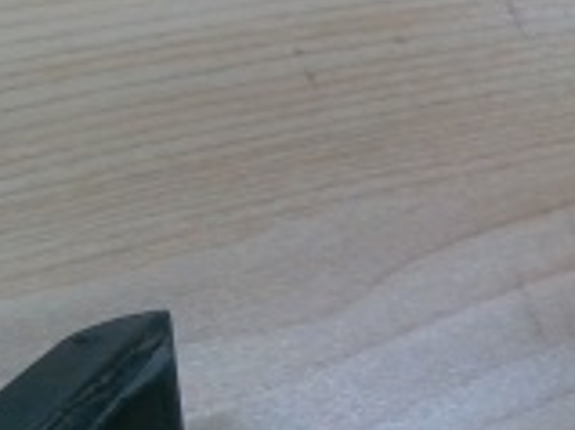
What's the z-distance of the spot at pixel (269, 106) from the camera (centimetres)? 14.3cm
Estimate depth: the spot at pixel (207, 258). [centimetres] 13.0cm
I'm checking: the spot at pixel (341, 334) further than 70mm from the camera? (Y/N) Y
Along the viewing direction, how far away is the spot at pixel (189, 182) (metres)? 0.136m
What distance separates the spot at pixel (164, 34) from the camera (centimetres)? 15.1cm
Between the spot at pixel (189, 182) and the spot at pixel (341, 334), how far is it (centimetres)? 3.7cm
